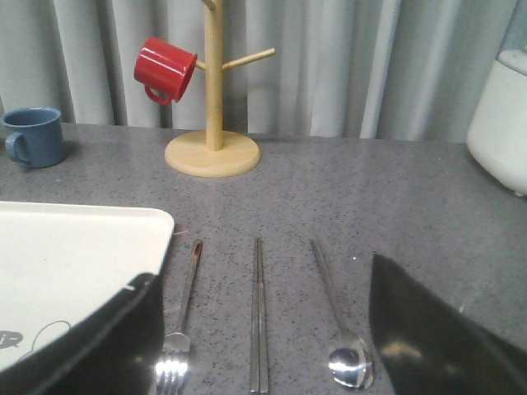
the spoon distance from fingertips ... 0.254 m
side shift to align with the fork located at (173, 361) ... 0.074 m to the left
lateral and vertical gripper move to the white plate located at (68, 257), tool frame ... 0.202 m to the left, 0.143 m down
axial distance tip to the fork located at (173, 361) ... 0.158 m
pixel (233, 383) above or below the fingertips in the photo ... below
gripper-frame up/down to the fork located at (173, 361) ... 0.174 m down
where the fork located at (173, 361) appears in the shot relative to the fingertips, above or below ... below
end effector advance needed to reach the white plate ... 0.268 m
